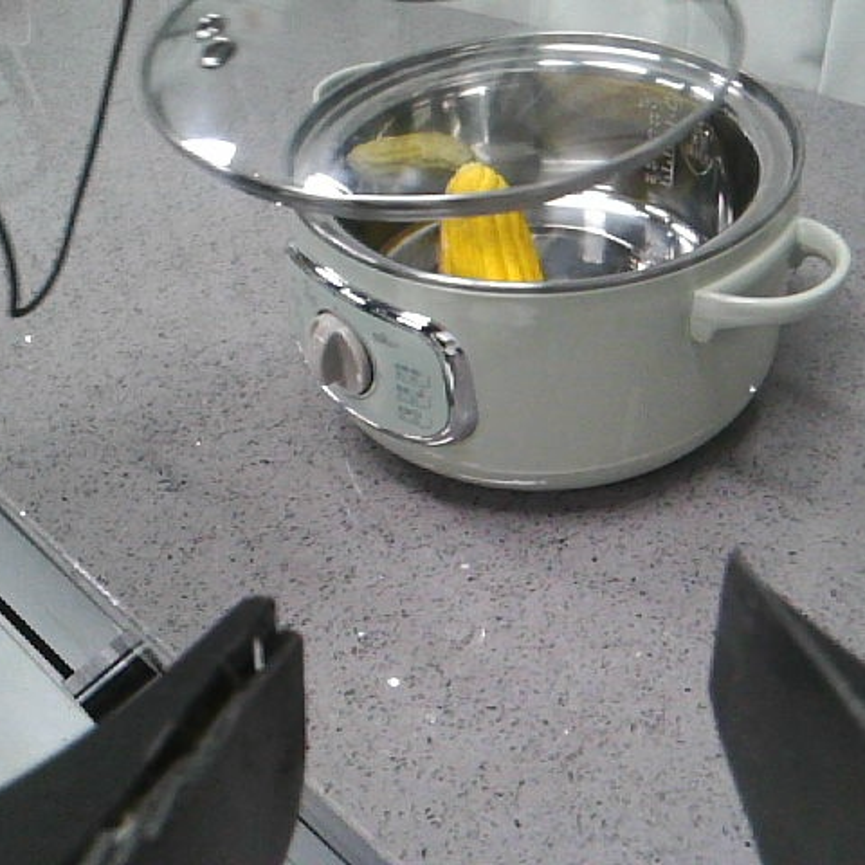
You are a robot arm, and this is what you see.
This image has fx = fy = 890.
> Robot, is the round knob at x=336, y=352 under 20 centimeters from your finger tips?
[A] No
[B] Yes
A
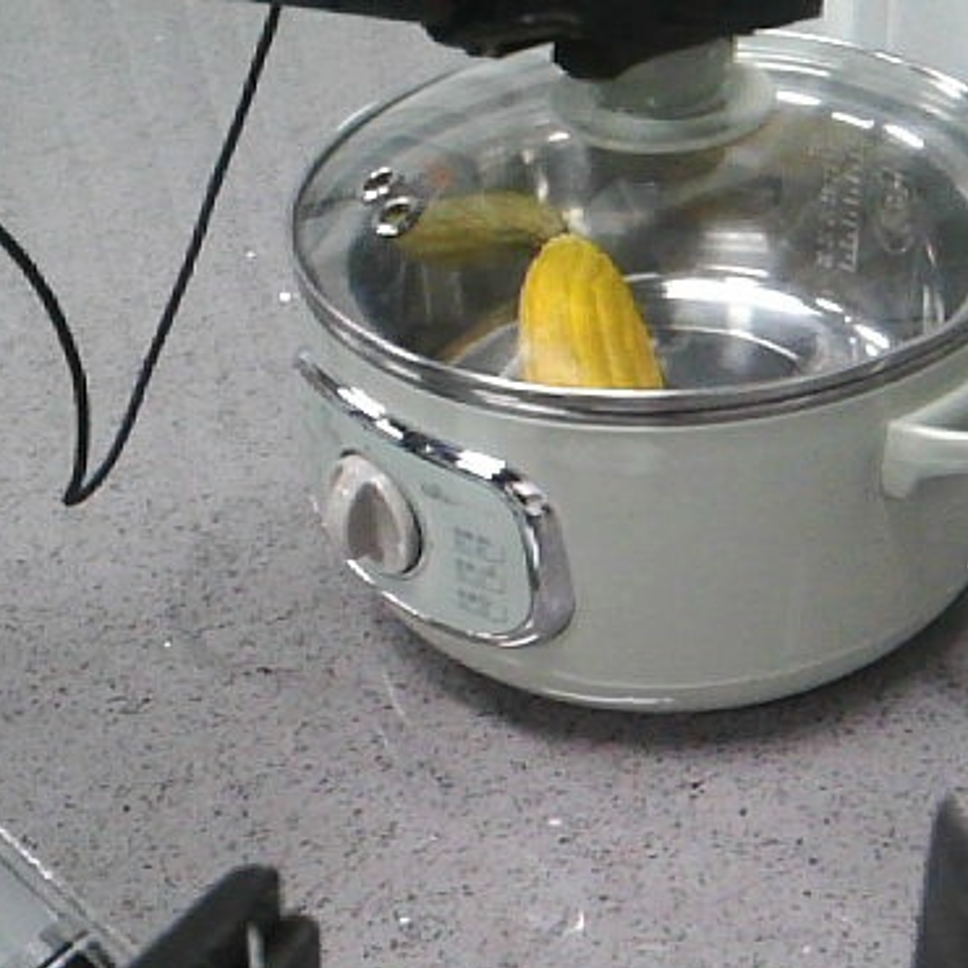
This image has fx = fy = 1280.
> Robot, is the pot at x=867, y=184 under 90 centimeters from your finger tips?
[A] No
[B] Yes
B
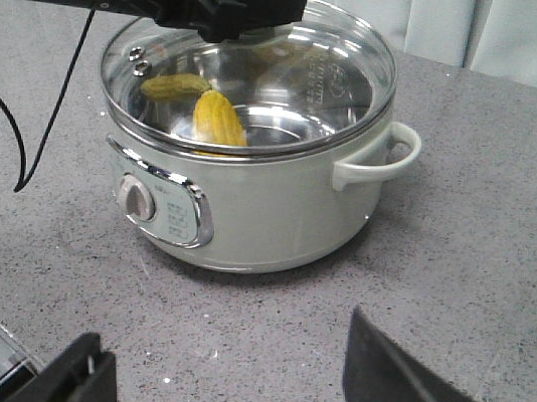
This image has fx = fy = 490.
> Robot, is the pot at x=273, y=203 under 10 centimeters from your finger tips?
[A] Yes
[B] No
B
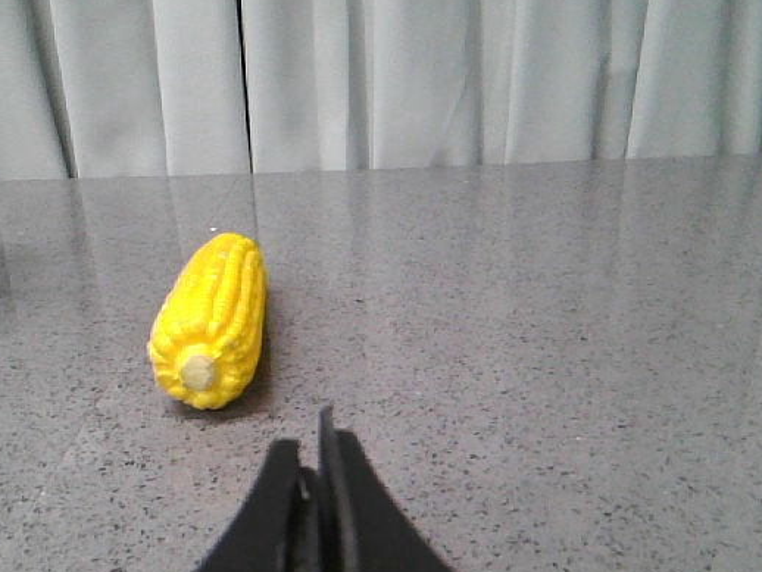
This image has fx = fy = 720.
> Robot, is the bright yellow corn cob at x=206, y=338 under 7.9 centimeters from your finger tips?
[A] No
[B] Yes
A
